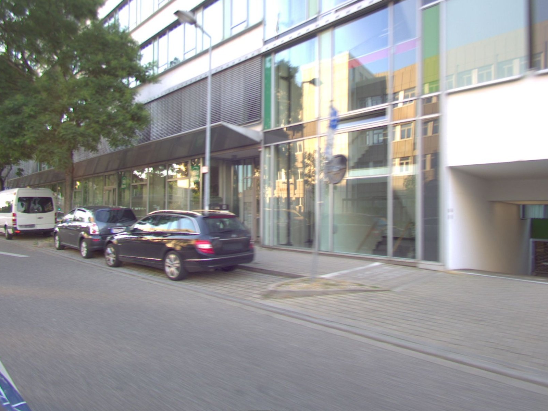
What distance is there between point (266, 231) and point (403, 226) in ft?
24.7

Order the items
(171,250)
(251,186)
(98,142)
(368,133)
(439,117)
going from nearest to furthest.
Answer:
(171,250) < (439,117) < (98,142) < (368,133) < (251,186)

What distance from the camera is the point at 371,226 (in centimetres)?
1304

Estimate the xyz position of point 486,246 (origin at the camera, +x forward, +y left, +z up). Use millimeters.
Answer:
(11535, -6989, -1298)

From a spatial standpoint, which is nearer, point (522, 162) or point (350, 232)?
point (522, 162)

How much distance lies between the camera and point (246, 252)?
735 centimetres

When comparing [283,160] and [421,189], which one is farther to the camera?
[283,160]

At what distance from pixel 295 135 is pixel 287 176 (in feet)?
6.84

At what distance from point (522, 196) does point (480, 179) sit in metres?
1.78

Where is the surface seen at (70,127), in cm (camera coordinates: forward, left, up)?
(1091, 663, 247)

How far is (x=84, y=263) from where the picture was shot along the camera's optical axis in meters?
9.63

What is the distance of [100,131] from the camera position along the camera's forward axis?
449 inches

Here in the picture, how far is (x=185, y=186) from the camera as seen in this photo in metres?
15.9

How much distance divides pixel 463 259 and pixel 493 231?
420 cm

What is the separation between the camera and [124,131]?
11749 millimetres

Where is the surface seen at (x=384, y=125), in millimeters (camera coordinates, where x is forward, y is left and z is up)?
(9103, -2895, 2058)

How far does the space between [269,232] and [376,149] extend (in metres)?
4.88

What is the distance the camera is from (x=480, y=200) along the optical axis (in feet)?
35.8

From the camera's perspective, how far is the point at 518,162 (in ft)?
25.4

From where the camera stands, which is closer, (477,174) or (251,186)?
(477,174)

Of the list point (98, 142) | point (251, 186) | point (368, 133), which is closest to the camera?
point (98, 142)

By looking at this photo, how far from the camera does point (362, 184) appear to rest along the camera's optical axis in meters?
12.6

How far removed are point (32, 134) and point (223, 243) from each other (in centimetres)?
808
